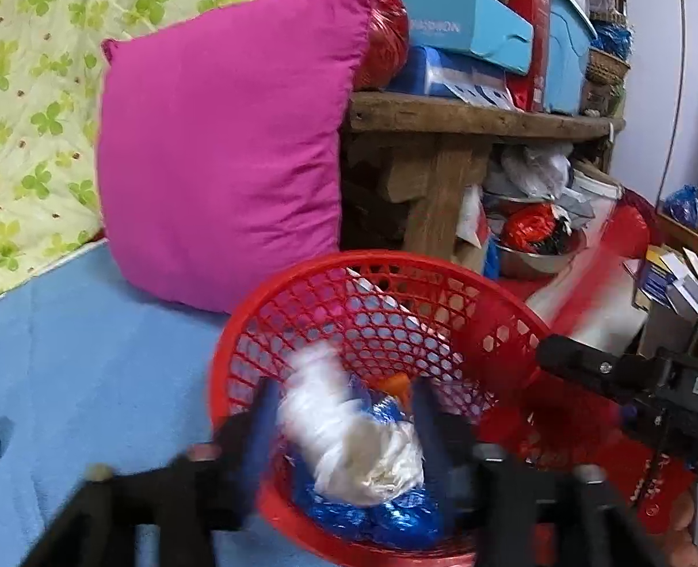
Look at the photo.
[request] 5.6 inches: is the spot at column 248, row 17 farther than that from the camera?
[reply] Yes
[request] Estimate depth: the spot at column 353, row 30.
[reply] It's roughly 23.6 centimeters from the lens.
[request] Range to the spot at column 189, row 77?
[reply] 26.6 centimeters, roughly.
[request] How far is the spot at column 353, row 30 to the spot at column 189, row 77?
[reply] Close to 15.7 centimeters.
